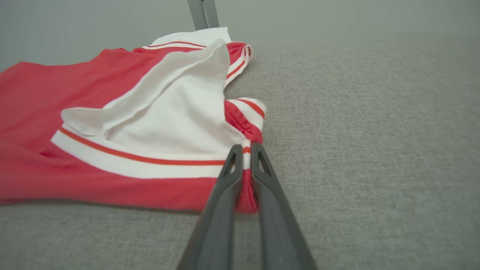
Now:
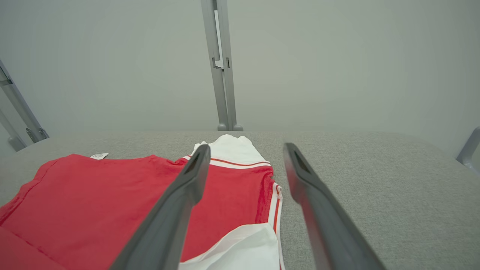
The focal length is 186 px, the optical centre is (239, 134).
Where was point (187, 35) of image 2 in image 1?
out of view
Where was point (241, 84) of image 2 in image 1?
out of view
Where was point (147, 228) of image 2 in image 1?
on the gripper
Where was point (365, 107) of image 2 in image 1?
[396, 9]
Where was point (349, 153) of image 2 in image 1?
[391, 51]
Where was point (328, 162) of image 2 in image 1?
[358, 65]
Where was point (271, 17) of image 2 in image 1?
out of view
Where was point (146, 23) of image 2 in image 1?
out of view
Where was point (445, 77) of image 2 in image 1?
out of view
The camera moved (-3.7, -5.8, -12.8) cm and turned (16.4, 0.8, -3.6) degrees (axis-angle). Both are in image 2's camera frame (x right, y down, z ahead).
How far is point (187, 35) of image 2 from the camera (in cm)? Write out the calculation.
Same point in image 1: out of view, so can't triangulate
Depth by eye ≈ 63.0 cm
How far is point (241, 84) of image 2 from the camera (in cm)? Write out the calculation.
Same point in image 1: out of view, so can't triangulate
Depth by eye ≈ 68.2 cm
